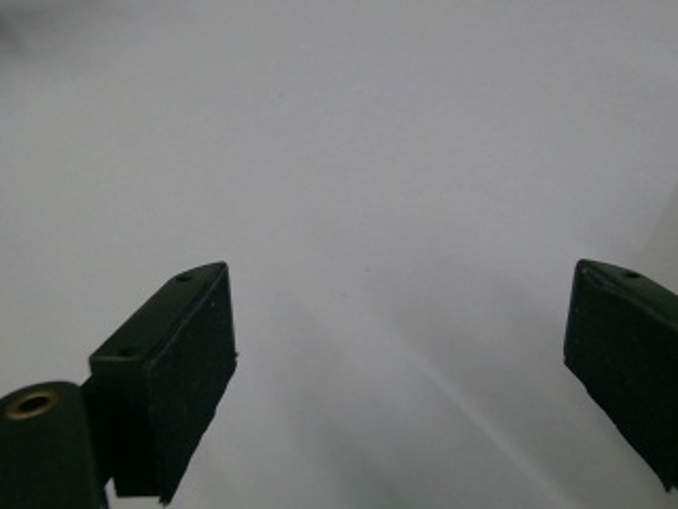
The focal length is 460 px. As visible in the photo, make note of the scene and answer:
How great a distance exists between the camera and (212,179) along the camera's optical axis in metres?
0.21

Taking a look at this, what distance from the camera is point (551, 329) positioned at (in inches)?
5.65

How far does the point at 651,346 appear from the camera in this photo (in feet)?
0.23

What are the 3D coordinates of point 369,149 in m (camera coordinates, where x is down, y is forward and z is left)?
(-0.047, 0.206, -0.014)

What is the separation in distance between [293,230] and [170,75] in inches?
5.76

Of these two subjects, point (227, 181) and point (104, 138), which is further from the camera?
point (104, 138)

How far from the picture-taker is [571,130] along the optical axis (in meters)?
0.20

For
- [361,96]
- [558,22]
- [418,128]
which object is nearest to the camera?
[418,128]

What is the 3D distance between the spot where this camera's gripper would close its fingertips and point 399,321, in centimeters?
4.4

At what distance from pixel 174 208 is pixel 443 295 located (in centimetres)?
11.8

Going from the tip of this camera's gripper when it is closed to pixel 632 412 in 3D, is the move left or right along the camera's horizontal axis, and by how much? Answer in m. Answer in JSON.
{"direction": "right", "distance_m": 0.036}

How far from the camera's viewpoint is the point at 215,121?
0.23m

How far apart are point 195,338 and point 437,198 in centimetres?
12.7

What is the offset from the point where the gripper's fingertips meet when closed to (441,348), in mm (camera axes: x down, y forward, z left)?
(23, 33, -19)

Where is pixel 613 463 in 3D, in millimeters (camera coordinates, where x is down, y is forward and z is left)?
(56, 119, -73)

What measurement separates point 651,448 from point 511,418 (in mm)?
60

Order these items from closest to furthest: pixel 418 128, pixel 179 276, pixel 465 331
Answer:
1. pixel 179 276
2. pixel 465 331
3. pixel 418 128

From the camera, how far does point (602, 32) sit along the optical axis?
24.3 centimetres

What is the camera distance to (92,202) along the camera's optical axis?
206 mm

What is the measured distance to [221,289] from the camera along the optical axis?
0.09 meters

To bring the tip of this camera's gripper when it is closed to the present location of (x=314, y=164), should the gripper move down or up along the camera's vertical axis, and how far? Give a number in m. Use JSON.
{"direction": "up", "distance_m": 0.046}

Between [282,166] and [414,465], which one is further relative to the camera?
[282,166]

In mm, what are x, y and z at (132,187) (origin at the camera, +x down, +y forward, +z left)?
(-30, 209, 92)

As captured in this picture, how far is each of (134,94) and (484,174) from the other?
0.633 ft

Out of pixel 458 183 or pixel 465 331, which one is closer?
pixel 465 331

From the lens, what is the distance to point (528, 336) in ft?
0.47

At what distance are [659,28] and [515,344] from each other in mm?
214
